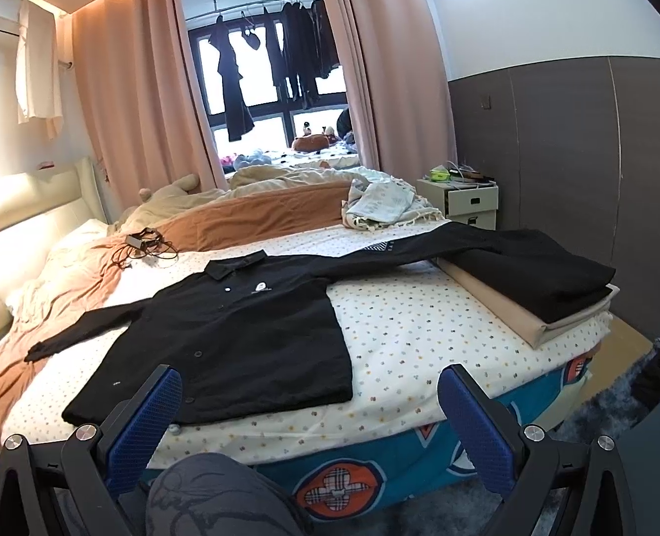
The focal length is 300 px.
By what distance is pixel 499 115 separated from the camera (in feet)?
4.906

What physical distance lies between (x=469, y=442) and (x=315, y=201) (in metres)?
1.236

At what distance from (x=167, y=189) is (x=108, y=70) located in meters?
1.057

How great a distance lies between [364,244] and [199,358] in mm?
624

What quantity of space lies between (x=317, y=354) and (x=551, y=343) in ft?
1.381

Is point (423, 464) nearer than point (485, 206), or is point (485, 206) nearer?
point (423, 464)

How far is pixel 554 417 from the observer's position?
49.5 cm

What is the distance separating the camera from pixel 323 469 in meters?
0.414

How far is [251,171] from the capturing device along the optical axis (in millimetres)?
1540

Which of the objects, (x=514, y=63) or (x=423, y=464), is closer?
(x=423, y=464)

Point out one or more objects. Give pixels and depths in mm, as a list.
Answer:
- black long-sleeved button shirt (234, 336): 532 mm
- white nightstand (468, 197): 1678 mm

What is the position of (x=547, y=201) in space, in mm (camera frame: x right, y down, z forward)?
(1191, -373, 1327)

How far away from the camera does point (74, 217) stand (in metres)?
1.383

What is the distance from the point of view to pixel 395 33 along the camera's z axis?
5.214ft

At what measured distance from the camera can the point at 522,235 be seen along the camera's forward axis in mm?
659

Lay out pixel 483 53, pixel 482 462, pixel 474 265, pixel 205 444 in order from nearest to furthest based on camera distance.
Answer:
pixel 482 462 → pixel 205 444 → pixel 474 265 → pixel 483 53

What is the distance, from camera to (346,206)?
4.203ft

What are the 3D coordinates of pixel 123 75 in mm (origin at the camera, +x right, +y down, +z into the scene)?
(-1362, -1339, 1397)
